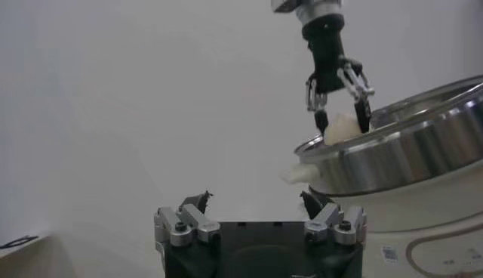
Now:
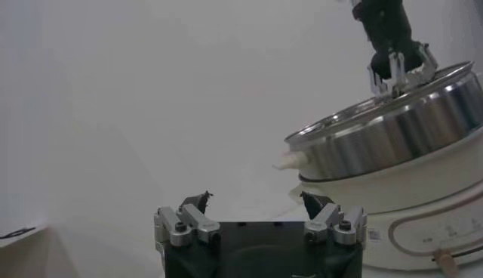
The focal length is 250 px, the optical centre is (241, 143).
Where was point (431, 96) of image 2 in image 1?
[451, 112]
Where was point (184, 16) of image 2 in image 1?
[191, 23]
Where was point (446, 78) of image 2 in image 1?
[467, 94]
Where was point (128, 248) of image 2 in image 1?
[131, 258]
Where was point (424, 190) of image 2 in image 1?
[444, 210]
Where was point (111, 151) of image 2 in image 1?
[115, 158]
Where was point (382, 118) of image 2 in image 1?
[399, 133]
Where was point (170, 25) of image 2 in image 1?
[177, 32]
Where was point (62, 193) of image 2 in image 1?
[65, 201]
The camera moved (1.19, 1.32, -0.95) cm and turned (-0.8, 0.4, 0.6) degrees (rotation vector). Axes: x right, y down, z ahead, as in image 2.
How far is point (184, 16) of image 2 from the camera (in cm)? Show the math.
In image 1: (191, 23)
Lens distortion: small
Without the rotation = (191, 23) rotated by (0.8, -0.4, -0.6) degrees = (188, 19)
Parallax in x = 188 − 184 = 4 px, too small to triangulate
Depth by eye ≈ 67.7 cm
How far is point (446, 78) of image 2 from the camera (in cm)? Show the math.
In image 1: (467, 94)
Lens distortion: small
Without the rotation = (467, 94) rotated by (0.8, -0.4, -0.6) degrees = (464, 88)
Parallax in x = 464 − 446 = 18 px
Pixels from centre = 464 − 241 = 223 px
Depth = (focal length × move right − pixels from centre × move ahead) / parallax = (250 × 1.19 − 223 × (-0.95)) / 18 = (297.5 − (-211.85)) / 18 = 509.35 / 18 = 28.3 cm
